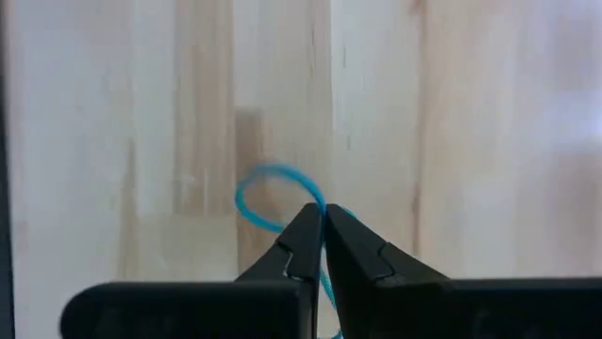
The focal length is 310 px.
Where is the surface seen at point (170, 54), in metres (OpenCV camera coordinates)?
(-0.056, -0.049, 0.132)

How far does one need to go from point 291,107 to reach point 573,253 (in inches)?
5.95

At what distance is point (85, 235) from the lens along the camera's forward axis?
0.134m

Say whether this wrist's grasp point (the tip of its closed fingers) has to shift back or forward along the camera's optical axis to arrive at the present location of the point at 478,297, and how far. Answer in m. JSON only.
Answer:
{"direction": "back", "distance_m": 0.074}

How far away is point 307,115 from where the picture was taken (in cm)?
13.6

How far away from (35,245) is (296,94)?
0.132 metres

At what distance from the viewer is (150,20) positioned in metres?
0.131

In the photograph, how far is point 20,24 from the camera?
129 millimetres

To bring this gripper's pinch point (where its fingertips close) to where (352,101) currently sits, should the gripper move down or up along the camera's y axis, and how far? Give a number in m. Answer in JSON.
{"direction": "up", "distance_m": 0.048}

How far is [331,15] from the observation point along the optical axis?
0.444ft

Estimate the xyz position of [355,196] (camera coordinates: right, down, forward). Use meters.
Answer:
(0.025, 0.013, 0.139)

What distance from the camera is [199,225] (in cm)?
13.6

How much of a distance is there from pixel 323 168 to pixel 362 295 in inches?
2.94

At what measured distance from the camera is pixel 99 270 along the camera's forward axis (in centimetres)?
13.5

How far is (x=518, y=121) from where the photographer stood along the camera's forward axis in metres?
0.142

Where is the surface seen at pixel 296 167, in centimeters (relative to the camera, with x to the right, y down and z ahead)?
(-0.1, 0.0, 13.7)

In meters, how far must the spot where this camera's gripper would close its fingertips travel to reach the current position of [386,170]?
0.045

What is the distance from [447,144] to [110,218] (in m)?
0.155

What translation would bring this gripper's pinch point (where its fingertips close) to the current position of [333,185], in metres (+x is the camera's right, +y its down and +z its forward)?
(0.005, -0.010, 0.029)

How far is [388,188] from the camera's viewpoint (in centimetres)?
13.9

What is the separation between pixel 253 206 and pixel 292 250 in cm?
6.9

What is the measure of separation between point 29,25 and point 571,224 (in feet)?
0.853
